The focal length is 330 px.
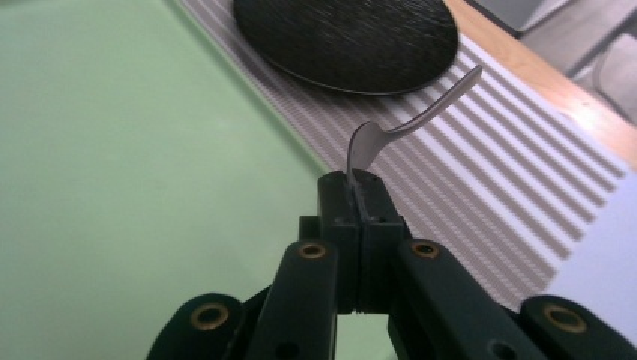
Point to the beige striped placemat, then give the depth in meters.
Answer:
(480, 173), 0.250 meters

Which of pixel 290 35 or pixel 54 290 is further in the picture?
pixel 290 35

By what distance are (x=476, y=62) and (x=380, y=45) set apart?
0.343ft

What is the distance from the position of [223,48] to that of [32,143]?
0.486 ft

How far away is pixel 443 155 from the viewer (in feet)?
0.829

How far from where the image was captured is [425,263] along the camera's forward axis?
68 mm

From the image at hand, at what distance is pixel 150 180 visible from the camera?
0.202 m

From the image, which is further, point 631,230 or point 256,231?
point 631,230

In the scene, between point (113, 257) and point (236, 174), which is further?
point (236, 174)

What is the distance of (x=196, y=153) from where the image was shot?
0.216 m

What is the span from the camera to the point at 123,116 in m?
0.222

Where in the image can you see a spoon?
(437, 107)

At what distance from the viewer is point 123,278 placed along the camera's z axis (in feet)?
0.569

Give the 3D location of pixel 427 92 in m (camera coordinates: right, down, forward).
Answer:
(0.095, -0.076, 0.284)

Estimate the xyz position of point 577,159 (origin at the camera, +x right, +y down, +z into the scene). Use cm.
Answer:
(22.1, -1.7, 27.6)

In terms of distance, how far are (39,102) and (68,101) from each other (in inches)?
0.64

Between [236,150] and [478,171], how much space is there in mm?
181

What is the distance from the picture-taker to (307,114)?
250 mm

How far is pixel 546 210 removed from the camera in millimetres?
243
